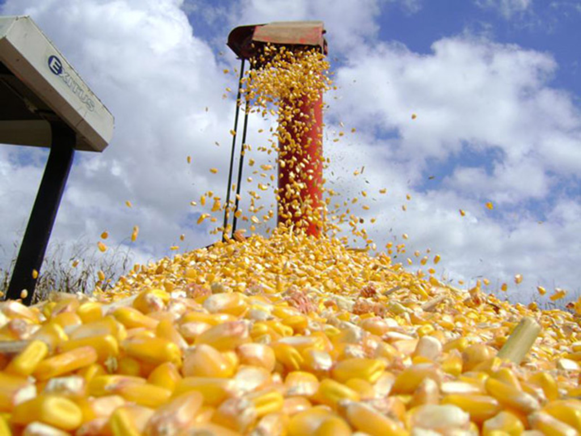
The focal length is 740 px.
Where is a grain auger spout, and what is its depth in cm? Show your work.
Location: (290, 120)
Opposite edges: (277, 22), (302, 230)
Apparent size = sqrt((302 - 277)^2 + (230 - 22)^2) = 209 px
True size: about 65.4 cm
Depth = focal length * true size / apparent size = 740 * 65.4 / 209 = 231.6 cm
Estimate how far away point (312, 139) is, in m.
2.312
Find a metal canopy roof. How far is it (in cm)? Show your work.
Location: (277, 36)
Opposite edges: (228, 41), (324, 31)
Apparent size = sqrt((324 - 228)^2 + (41 - 31)^2) = 97 px
True size: about 31.2 cm
Depth = focal length * true size / apparent size = 740 * 31.2 / 97 = 238.0 cm
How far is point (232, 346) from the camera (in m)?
1.078
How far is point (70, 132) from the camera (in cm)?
184.2
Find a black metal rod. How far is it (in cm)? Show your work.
Location: (232, 153)
Opposite edges: (223, 238), (243, 57)
Apparent size = sqrt((243 - 223)^2 + (238 - 57)^2) = 182 px
True size: about 52.5 cm
Depth = focal length * true size / apparent size = 740 * 52.5 / 182 = 213.5 cm
